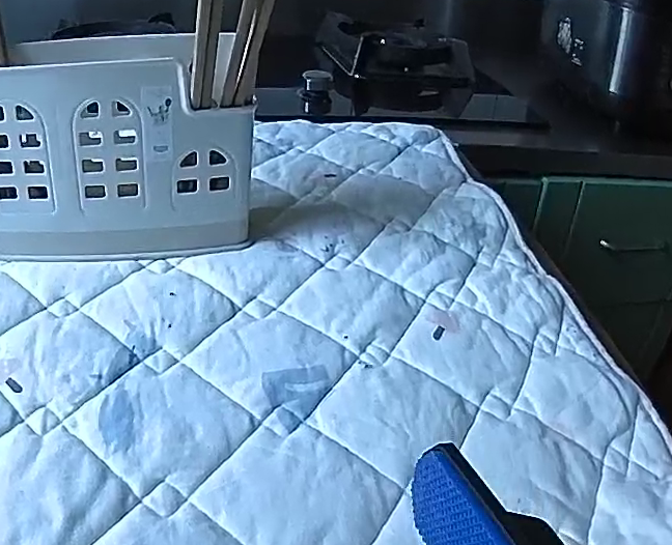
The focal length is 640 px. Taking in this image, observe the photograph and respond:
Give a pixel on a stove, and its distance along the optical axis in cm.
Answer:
(392, 66), 91.4 cm

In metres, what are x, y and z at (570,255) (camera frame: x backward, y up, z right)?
(-0.875, 0.024, 0.341)

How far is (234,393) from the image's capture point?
0.337 m

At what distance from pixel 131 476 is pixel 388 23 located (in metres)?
0.953

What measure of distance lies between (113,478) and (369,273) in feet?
0.765

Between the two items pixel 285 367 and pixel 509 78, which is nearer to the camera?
pixel 285 367

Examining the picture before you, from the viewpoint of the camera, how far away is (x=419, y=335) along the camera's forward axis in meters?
0.396

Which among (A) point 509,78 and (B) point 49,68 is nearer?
(B) point 49,68

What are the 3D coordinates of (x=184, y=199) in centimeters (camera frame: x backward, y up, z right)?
(-42.0, 5.0, -10.2)

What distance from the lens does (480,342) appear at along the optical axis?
399mm

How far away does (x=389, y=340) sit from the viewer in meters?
0.390

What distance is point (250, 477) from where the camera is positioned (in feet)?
0.952

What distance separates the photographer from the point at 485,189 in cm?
56.4

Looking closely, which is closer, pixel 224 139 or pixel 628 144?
pixel 224 139

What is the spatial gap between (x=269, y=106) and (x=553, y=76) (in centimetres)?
58.6

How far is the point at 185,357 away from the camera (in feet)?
1.161

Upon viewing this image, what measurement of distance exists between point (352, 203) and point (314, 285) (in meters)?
0.125

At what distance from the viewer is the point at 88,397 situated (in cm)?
31.7

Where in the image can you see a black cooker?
(636, 51)
